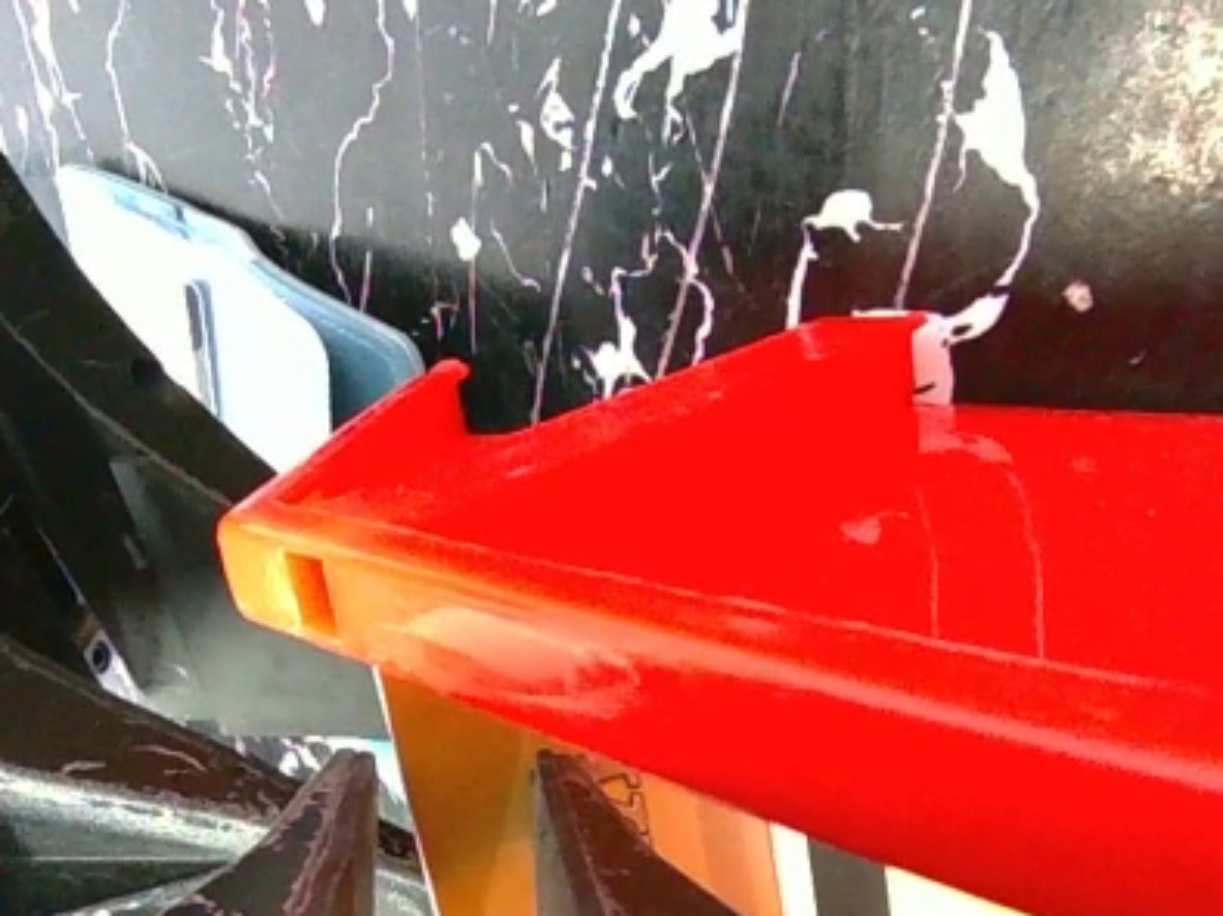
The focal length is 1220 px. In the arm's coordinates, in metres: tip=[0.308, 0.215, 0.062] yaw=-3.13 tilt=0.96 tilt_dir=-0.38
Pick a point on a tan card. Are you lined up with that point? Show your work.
Tan card: at (467, 861)
Spot straight below the gripper: (744, 639)
Error right in the picture ≈ 0.011 m (measured in the arm's xy plane; from this camera angle, the point appears left of the landing spot)
Error up in the picture ≈ -0.001 m
Picture right, in the arm's axes = (cos(yaw), sin(yaw)) = (cos(-3.13), sin(-3.13)) = (-1.000, -0.012)
Picture up, in the arm's axes = (-sin(yaw), cos(yaw)) = (0.012, -1.000)
Move = error right * picture right + error up * picture up = 0.011 * (-1.000, -0.012) + (-0.001) * (0.012, -1.000) = (-0.011, 0.001) m
New position = tip + move = (0.308, 0.215) + (-0.011, 0.001) = (0.297, 0.216) m
Distance to move = sqrt((-0.011)^2 + 0.001^2) = 0.011 m
Lined up (within 0.02 m)? 0.011 < 0.02, so yes
